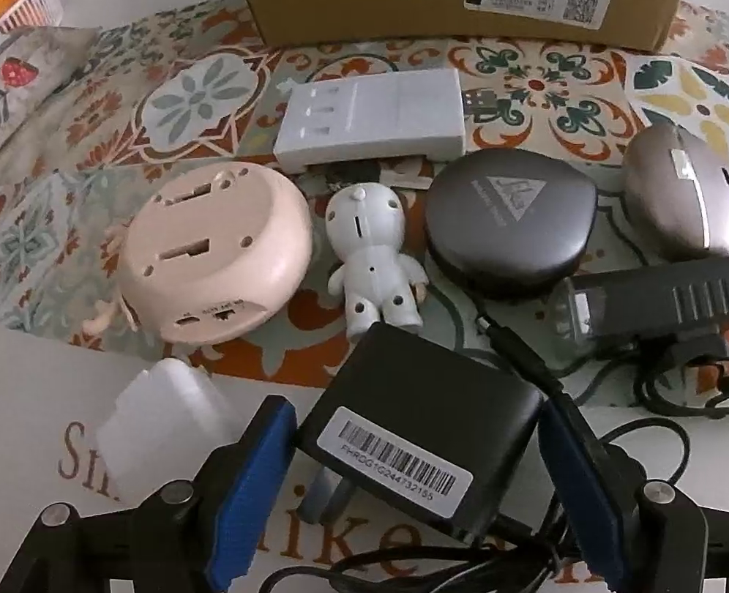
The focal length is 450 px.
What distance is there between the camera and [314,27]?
0.710ft

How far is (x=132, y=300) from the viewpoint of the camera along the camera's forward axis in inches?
5.15

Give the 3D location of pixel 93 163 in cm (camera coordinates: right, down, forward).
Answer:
(-16.4, -7.7, 22.6)

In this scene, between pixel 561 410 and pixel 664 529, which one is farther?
pixel 561 410

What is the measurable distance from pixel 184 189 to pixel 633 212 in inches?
6.23

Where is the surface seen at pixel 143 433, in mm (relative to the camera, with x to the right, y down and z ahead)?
(-65, 39, 115)

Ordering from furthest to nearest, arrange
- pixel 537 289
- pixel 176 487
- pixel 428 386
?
pixel 537 289 > pixel 428 386 > pixel 176 487

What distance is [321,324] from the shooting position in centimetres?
15.3

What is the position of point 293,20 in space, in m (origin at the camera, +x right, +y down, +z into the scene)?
(-0.043, -0.150, 0.213)

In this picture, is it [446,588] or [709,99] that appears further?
[709,99]

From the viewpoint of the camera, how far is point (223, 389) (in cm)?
14.9

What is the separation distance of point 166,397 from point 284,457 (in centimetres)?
4.0

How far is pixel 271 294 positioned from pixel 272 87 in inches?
5.63

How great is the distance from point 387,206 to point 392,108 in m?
0.057

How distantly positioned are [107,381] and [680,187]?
0.733 ft

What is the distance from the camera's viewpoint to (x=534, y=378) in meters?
0.128

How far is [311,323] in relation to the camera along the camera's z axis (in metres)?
0.154

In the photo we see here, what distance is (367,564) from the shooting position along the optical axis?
116 mm

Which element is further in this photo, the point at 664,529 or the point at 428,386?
the point at 428,386

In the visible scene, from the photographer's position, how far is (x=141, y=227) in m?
0.140

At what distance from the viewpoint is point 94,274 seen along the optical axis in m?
0.186

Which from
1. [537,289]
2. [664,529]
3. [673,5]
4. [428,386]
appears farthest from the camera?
[673,5]

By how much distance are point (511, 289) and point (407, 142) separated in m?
0.071
